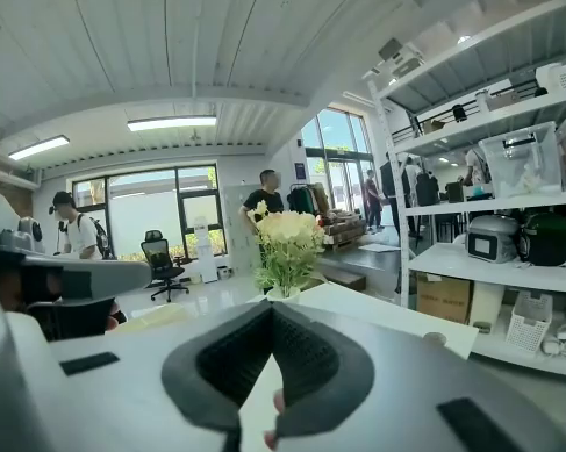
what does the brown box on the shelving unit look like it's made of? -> it looks like it's made of cardboard.
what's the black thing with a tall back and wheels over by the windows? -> an office chair
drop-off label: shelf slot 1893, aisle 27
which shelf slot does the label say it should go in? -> slot 1893
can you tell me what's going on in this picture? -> a black-tipped gripper is in front of a vase of pale flowers on a white table, in a bright workshop-like room with shelves, an office chair and several people around.
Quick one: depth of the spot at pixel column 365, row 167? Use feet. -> ~18.6 ft.
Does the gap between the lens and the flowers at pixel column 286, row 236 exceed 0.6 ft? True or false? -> True.
